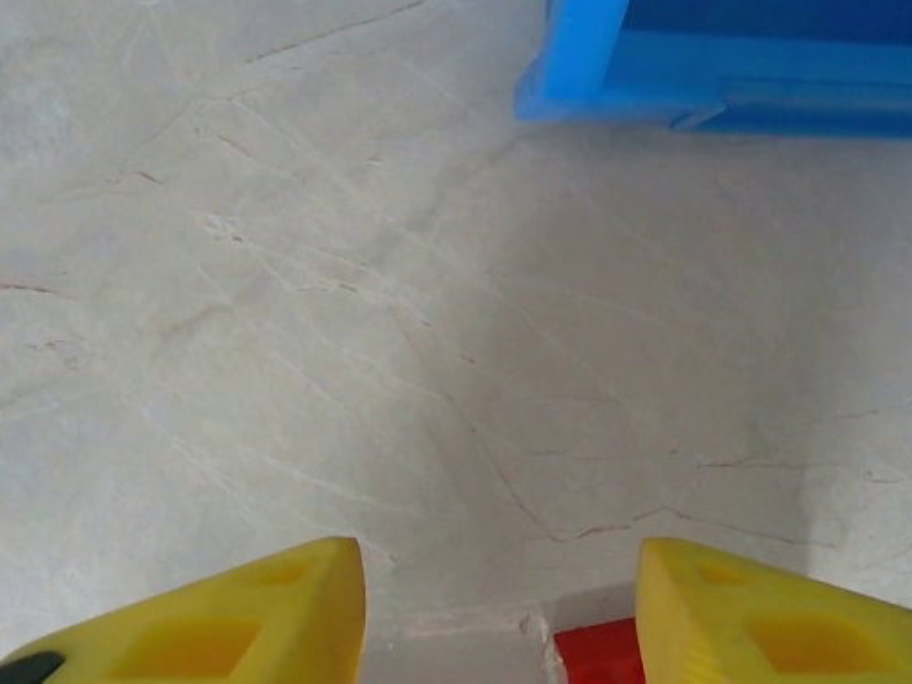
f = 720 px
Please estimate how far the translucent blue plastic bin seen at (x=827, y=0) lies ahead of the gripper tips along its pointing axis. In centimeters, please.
15.9 cm along the approach axis.

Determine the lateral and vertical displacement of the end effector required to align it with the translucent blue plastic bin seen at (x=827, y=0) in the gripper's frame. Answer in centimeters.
Move the gripper 9.7 cm right and 6.1 cm up.

